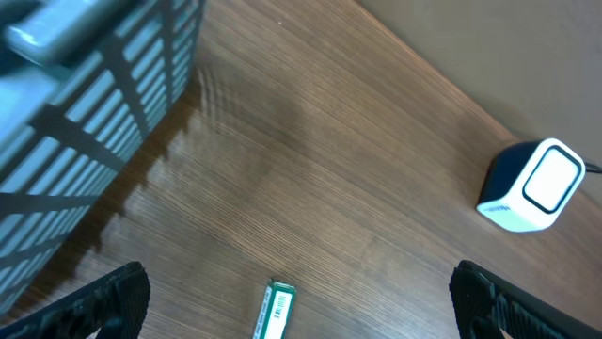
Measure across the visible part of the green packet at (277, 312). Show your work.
Actual size ≈ 3.2 cm
Edge pixels: (261, 308), (288, 316)
Size in the image = √((288 − 261)² + (316 − 308)²) = 28 px
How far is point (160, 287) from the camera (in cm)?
31.6
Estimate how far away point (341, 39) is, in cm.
43.3
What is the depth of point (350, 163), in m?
0.408
